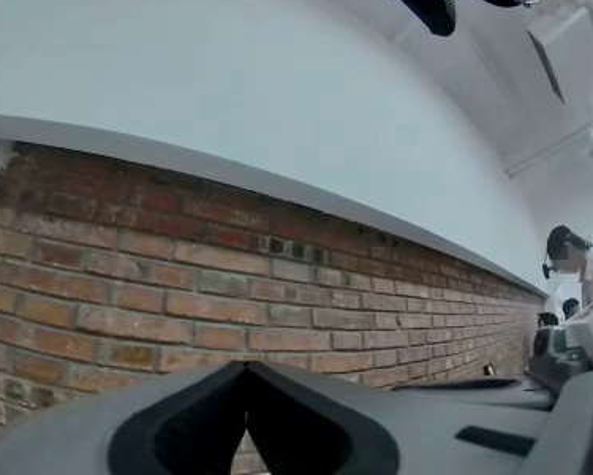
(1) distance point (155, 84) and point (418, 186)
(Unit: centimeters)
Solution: 88
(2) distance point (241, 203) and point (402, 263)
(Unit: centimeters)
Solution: 66
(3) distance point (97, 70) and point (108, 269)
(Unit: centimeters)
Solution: 44
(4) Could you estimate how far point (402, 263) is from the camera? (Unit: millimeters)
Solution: 912
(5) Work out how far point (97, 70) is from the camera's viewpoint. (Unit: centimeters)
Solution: 34
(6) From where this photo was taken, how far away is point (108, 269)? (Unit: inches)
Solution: 15
